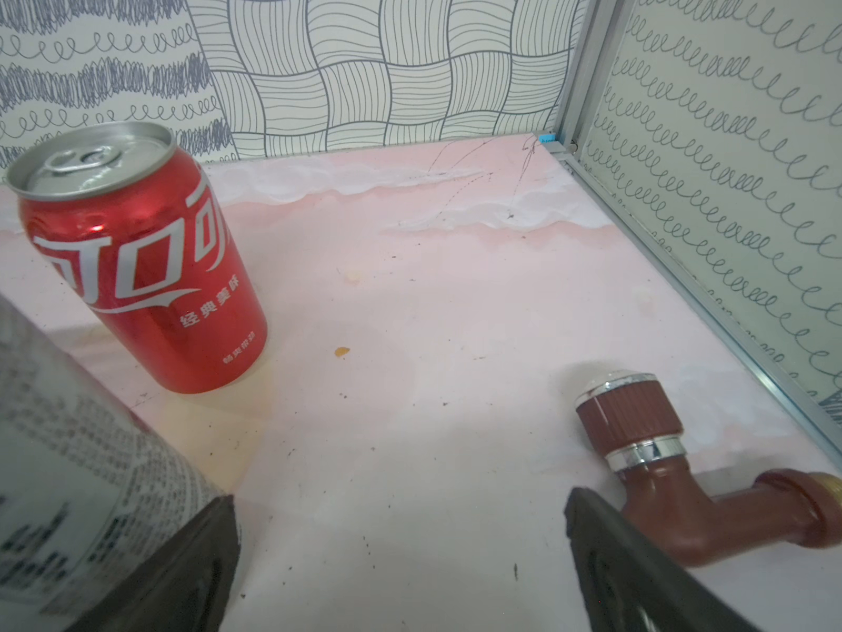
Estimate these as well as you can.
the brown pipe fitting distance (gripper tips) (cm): 16.2
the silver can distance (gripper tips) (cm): 7.5
